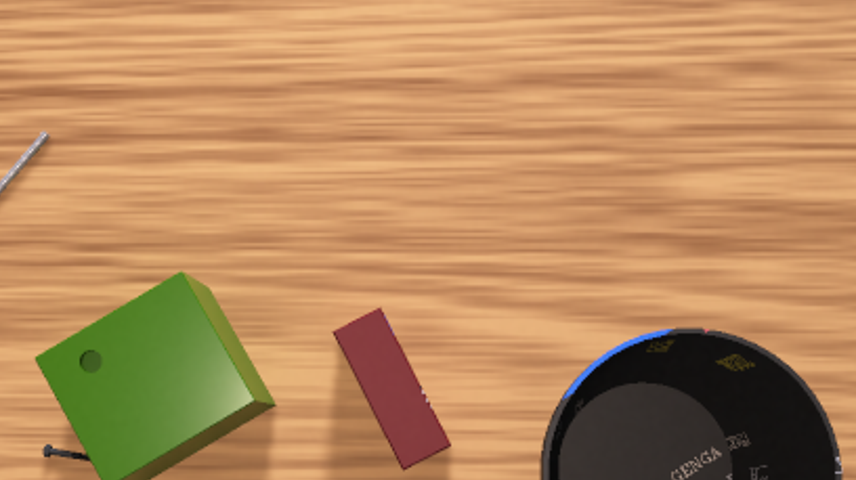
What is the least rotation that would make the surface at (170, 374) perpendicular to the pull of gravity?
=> 0°
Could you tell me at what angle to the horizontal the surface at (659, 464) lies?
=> 0°
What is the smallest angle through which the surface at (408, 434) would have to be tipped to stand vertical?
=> 90°
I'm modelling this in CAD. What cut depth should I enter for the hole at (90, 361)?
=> 4 millimetres
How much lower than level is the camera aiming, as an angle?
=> 81°
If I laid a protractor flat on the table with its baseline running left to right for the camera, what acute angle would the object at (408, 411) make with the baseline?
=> 63°
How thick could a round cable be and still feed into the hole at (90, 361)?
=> 9 millimetres
